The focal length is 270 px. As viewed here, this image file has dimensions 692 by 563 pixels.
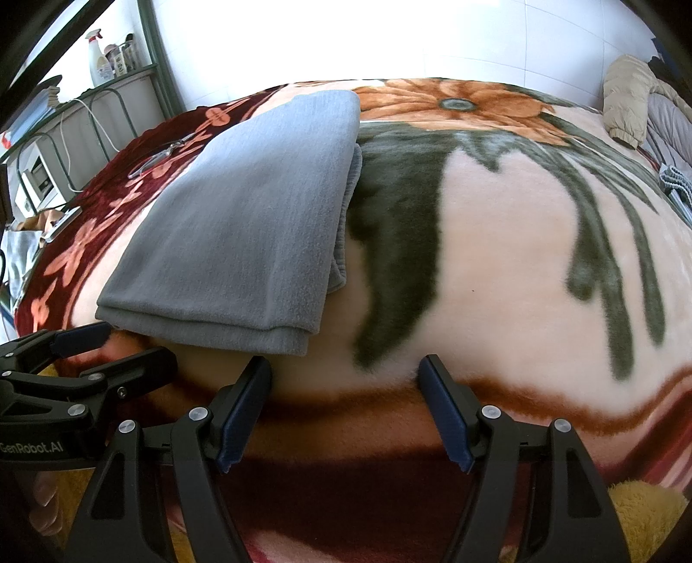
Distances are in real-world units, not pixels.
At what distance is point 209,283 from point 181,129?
0.73 meters

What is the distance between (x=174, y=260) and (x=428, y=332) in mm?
137

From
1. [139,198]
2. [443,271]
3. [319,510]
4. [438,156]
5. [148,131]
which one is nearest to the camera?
[319,510]

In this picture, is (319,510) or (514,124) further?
(514,124)

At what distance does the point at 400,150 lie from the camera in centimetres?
20.9

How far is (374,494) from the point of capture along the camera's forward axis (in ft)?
0.28

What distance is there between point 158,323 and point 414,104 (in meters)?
0.52

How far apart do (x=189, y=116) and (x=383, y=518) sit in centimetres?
90.7

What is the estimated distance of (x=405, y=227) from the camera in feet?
0.49

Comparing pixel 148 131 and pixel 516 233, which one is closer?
pixel 516 233

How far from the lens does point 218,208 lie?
13.4 cm

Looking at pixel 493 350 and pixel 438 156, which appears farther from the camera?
pixel 438 156

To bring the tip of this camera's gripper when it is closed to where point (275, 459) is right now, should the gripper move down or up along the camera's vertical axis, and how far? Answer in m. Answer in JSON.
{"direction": "down", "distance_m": 0.037}

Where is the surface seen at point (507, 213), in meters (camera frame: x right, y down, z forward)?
(0.103, -0.050, 0.144)

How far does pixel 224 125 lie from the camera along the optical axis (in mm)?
482

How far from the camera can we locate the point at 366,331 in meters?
0.12

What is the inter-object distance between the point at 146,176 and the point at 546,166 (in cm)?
60.4

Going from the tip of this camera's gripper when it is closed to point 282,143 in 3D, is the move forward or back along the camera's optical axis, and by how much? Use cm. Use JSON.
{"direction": "forward", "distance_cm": 2.2}

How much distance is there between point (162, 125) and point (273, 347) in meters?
0.85

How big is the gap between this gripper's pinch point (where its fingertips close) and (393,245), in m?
0.07

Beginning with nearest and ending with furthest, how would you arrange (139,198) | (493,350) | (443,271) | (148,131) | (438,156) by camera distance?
1. (493,350)
2. (443,271)
3. (438,156)
4. (139,198)
5. (148,131)

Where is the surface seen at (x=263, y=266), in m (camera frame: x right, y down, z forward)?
(-0.034, -0.010, 0.105)

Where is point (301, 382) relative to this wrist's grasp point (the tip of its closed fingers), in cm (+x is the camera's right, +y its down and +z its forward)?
(-2.2, 0.4, -1.6)

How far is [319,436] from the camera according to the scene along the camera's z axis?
3.99 inches

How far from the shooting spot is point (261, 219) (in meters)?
0.12

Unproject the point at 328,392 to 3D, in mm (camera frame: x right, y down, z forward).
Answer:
(-8, 44, 110)

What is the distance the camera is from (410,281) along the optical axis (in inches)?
5.20
